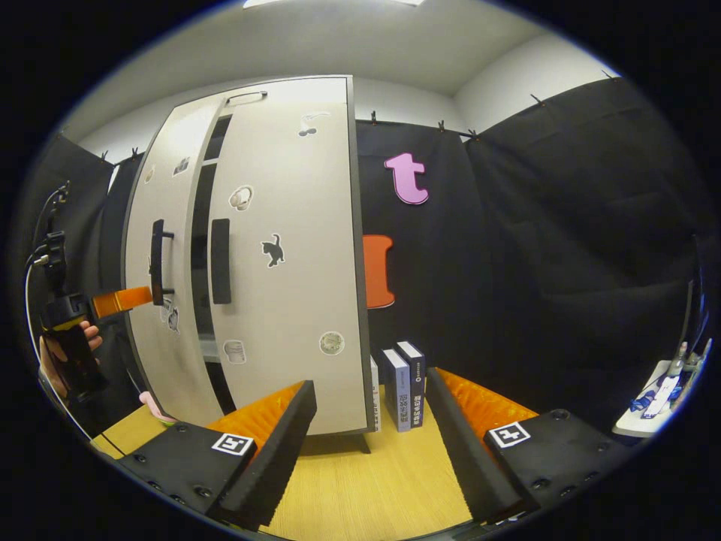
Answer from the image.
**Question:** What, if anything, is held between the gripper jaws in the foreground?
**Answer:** The gripper jaws in the foreground are open and hold nothing.

**Question:** Tell me if the books at 403,388 is beyond 30 cm from the camera. Answer yes or no.
**Answer:** Yes.

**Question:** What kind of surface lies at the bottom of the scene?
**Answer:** It is a light yellowish wooden surface.

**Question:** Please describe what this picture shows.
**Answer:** A wide-angle view shows a pale cabinet with dark handles and animal stickers, its door slightly open, beside some upright books and in front of black curtains hung with colourful letter shapes, with gripper jaws in the foreground.

